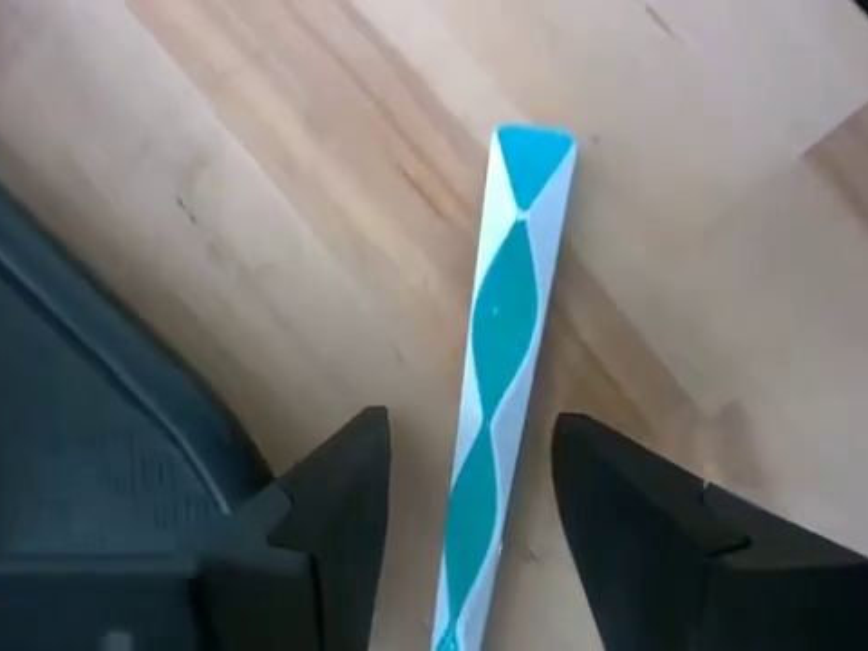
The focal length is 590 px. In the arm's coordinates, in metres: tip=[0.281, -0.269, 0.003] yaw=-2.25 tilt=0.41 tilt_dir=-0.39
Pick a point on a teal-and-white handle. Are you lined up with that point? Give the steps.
Teal-and-white handle: at (509, 308)
Spot straight below the gripper: (473, 432)
Gap right in the picture ≈ 0.006 m
Gap up in the picture ≈ 0.023 m
Picture right, in the arm's axes = (cos(yaw), sin(yaw)) = (cos(-2.25), sin(-2.25)) = (-0.628, -0.778)
Picture up, in the arm's axes = (-sin(yaw), cos(yaw)) = (0.778, -0.628)
Move = gap right × picture right + gap up × picture up = 0.006 × (-0.628, -0.778) + 0.023 × (0.778, -0.628) = (0.014, -0.019) m
New position = tip + move = (0.281, -0.269) + (0.014, -0.019) = (0.295, -0.288) m
Distance to move = √(0.014² + (-0.019)²) = 0.024 m
Lined up (within 0.02 m)? 0.024 ≥ 0.02, so no
